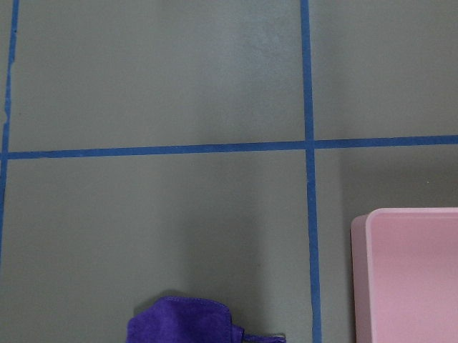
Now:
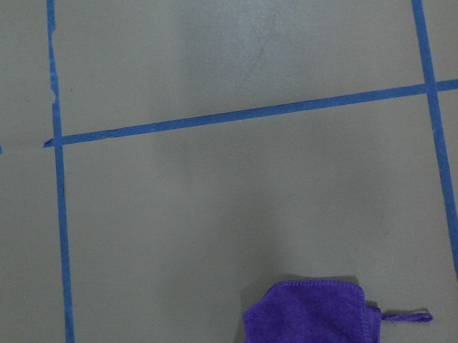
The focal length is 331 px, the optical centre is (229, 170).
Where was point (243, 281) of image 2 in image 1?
[137, 292]
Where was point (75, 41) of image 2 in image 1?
[29, 73]
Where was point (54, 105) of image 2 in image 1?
[5, 125]
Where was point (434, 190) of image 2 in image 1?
[302, 232]
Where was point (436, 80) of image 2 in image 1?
[315, 139]
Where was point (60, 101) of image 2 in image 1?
[10, 123]
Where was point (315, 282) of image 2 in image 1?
[194, 300]
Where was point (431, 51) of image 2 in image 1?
[314, 113]
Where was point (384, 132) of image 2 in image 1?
[267, 178]
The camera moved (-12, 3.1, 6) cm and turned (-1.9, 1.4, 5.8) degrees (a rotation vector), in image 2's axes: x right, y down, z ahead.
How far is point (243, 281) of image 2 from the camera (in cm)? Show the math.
Same point in image 1: (137, 292)
Lens distortion: small
With the camera's turn undone = (137, 292) rotated by (1.9, -1.4, -5.8) degrees = (142, 289)
Shift in x = 142 − 243 = -101 px
Pixels from centre = 142 − 229 = -87 px
Depth = (focal length × move right − pixels from centre × move ahead) ÷ shift = (331 × (-12) − (-87) × 6) ÷ (-101) = (-3972 − (-522)) ÷ (-101) = -3450 ÷ (-101) = 34.2 cm
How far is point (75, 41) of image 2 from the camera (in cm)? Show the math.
Same point in image 1: (29, 73)
Lens distortion: small
With the camera's turn undone = (29, 73) rotated by (1.9, -1.4, -5.8) degrees = (6, 81)
Shift in x = 6 − 75 = -69 px
Pixels from centre = 6 − 229 = -223 px
Depth = (focal length × move right − pixels from centre × move ahead) ÷ shift = (331 × (-12) − (-223) × 6) ÷ (-69) = (-3972 − (-1338)) ÷ (-69) = -2634 ÷ (-69) = 38.2 cm
